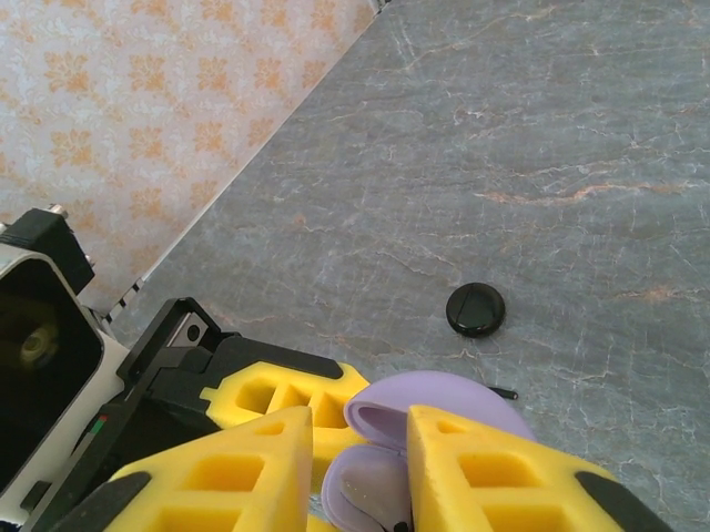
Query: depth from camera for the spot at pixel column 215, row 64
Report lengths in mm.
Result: 647 millimetres
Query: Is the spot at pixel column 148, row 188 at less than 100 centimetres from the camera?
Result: yes
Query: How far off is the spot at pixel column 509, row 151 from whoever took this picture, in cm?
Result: 45.5 centimetres
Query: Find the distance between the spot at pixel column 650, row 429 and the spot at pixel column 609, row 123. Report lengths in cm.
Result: 28.5 centimetres
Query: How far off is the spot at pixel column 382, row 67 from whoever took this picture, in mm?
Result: 633 millimetres
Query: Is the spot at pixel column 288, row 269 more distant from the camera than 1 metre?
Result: no
